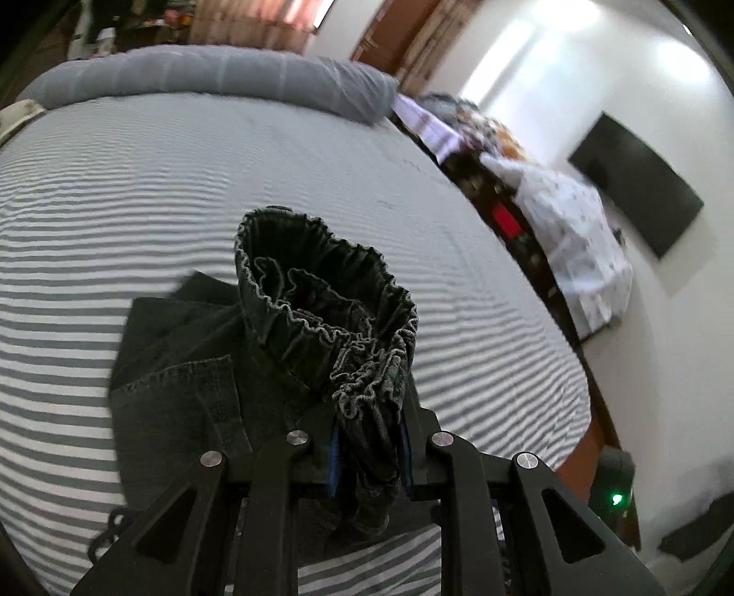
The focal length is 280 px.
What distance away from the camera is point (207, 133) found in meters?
0.42

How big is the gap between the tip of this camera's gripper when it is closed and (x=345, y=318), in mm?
36

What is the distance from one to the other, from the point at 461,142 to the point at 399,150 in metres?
1.23

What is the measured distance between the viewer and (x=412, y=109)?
2.02 metres

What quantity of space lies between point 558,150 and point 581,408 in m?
2.02

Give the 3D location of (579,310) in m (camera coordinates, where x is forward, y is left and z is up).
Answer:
(1.103, -1.029, -0.002)

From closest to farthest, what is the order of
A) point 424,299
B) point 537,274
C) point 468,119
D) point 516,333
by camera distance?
point 424,299, point 516,333, point 537,274, point 468,119

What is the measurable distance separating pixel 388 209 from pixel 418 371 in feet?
1.07

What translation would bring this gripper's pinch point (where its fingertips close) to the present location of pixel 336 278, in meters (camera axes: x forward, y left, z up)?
(0.022, 0.017, 0.052)

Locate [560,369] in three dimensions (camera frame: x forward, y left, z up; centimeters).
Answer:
(47.1, -39.0, -12.1)

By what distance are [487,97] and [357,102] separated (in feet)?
6.91

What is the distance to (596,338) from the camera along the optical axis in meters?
1.22

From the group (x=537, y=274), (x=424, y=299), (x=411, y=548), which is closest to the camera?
(x=411, y=548)

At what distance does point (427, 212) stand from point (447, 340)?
13.32 inches

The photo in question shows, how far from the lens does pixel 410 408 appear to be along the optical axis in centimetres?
8.8

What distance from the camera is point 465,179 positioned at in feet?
5.92

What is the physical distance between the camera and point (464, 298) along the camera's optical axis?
436mm

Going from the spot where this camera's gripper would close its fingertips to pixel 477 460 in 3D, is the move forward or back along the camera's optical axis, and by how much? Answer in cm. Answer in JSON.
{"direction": "back", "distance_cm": 6.8}

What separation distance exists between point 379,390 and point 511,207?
1.78 m

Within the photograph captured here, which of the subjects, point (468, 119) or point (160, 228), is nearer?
point (160, 228)

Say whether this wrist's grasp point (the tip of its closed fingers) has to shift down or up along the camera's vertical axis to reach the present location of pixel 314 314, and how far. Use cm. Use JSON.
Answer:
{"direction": "up", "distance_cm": 3.2}

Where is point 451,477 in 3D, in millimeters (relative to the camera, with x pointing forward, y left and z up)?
(58, -20, -41)

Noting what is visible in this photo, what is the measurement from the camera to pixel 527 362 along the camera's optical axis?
0.42m

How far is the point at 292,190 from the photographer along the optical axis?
0.41 metres

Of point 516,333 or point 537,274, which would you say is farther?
point 537,274

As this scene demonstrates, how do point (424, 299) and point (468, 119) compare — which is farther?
point (468, 119)

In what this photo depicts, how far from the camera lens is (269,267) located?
0.455ft
